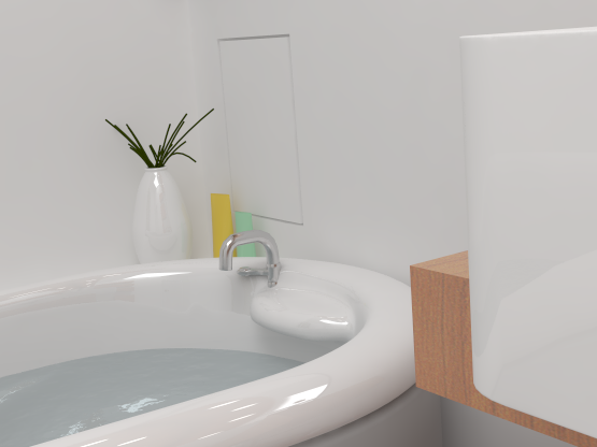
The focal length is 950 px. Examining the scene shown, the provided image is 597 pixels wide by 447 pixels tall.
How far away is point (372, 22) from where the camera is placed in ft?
4.72

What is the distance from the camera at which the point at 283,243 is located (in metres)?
1.75

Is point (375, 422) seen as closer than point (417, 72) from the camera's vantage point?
Yes

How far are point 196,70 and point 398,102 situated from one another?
0.61 metres

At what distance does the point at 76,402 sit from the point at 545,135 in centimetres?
104

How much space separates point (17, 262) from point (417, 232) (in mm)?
758

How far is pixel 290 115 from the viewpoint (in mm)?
1660

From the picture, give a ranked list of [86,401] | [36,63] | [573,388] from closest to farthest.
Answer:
[573,388] < [86,401] < [36,63]

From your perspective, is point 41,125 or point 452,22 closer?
point 452,22

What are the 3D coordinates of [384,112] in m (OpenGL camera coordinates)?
(0.13, 0.17, -1.45)

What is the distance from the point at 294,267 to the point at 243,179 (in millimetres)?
339

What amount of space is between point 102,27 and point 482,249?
1.38m

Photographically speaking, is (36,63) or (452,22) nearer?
(452,22)

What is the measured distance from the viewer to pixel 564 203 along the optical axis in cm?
50

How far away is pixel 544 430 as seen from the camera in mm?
798

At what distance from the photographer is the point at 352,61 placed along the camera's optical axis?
1.50 meters

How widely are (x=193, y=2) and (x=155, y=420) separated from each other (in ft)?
3.64

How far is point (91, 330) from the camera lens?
1581 mm

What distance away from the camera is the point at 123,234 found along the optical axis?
1.87 m

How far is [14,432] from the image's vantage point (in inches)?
51.2

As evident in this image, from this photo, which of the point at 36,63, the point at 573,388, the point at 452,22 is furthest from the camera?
the point at 36,63

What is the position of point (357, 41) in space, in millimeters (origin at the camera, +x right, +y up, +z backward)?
(92, 283, -1477)

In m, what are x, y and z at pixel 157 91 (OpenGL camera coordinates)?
(-0.27, 0.26, -1.87)
